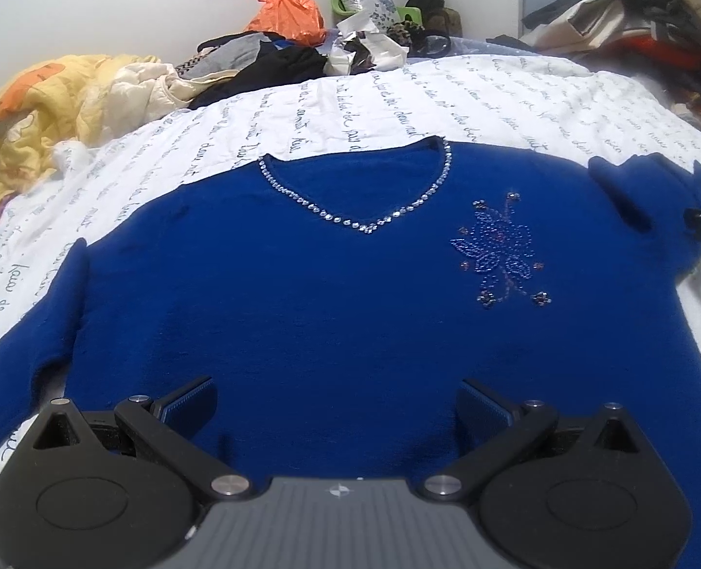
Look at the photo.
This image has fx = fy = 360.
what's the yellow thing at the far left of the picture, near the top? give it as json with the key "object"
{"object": "bunched-up yellow fabric"}
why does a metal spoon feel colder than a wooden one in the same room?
metal conducts heat away from your hand faster than wood does, so it feels colder.
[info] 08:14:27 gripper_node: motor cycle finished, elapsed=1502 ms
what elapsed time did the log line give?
1502 ms
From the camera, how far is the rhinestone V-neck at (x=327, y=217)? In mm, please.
Roughly 262 millimetres
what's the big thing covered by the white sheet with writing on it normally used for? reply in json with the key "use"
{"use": "sleeping or resting on"}
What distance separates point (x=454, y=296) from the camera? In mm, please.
Roughly 198 millimetres
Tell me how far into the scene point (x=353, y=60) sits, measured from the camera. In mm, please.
Roughly 682 millimetres
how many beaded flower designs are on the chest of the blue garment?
just one
